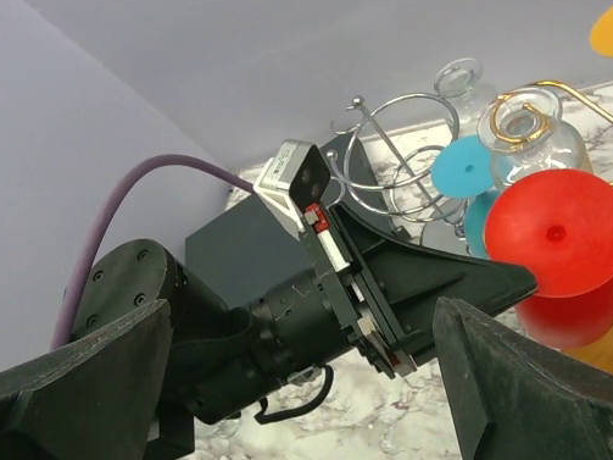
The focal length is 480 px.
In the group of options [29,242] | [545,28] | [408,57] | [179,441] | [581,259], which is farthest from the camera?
[29,242]

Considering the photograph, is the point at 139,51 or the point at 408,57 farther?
the point at 139,51

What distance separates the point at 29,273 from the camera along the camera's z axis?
828mm

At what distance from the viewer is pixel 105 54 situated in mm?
963

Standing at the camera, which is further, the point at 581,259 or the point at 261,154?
the point at 261,154

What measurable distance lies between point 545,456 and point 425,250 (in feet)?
0.658

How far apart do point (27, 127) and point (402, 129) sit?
26.56 inches

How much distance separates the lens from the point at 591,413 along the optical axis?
62mm

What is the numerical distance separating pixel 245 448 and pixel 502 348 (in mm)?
730

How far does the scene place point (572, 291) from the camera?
24.3 centimetres

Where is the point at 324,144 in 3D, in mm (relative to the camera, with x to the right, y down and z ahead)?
(37, -167, 950)

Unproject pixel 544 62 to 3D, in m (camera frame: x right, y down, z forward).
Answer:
(0.361, -0.253, 0.717)

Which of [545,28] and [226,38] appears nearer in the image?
[545,28]

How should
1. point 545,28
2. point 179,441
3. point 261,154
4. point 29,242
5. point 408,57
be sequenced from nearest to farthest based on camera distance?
point 179,441
point 545,28
point 408,57
point 29,242
point 261,154

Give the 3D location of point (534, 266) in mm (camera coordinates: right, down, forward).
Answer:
(125, 20, 256)

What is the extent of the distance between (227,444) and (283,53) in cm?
66.5

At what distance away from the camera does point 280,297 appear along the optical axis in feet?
0.908

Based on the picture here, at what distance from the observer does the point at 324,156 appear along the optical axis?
927mm

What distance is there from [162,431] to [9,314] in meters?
0.672

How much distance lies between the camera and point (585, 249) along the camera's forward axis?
0.245m

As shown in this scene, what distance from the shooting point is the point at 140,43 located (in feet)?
2.991

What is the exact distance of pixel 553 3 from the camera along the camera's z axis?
2.090 feet

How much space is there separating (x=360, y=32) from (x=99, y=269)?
645mm
